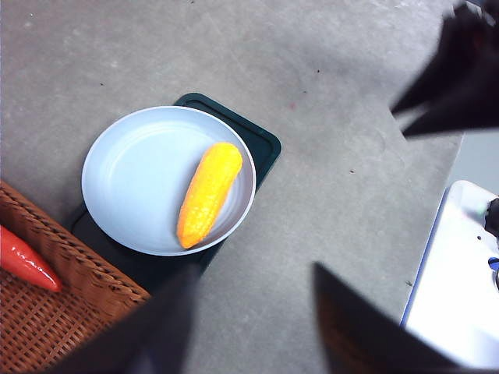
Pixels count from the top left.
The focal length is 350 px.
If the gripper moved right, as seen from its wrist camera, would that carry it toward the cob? No.
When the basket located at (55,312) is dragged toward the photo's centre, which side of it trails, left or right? Left.
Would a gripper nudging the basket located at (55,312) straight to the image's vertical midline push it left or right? Right.
